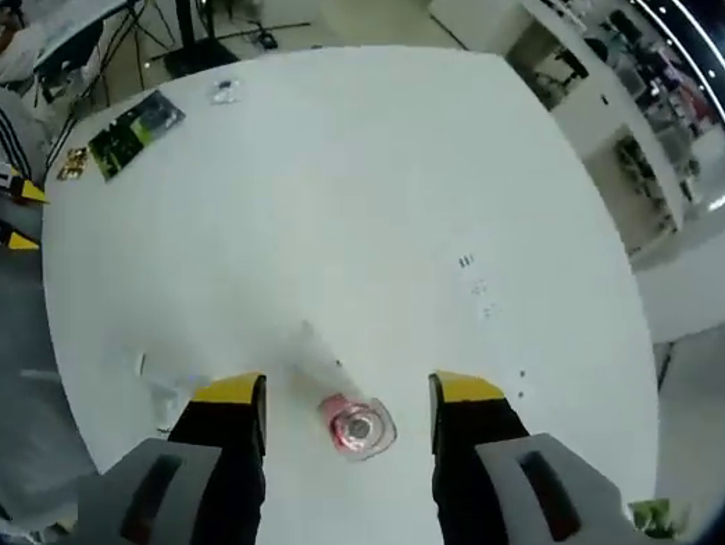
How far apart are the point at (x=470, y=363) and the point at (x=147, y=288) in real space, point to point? I'd say 41.9 centimetres.
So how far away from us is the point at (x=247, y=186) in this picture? The camera is 34.7 centimetres from the point at (x=247, y=186).
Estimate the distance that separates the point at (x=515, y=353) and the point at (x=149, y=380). Straight line: 49.1 centimetres.
